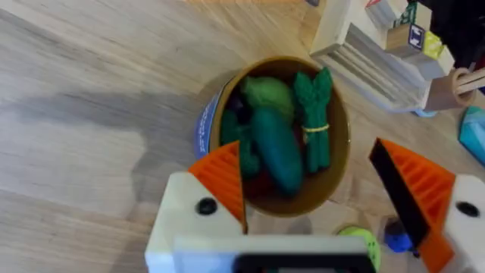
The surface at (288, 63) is 4 in above the table.
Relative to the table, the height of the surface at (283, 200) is 3 in.
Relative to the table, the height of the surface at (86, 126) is 0 in.
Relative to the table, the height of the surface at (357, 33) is 2 in.
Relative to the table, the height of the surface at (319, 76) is 4 in.
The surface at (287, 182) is 4 in above the table.
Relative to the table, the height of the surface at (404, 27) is 3 in.
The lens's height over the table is 11 in.
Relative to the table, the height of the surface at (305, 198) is 3 in.
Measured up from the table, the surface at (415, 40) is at 3 in.
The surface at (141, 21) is 0 in above the table.
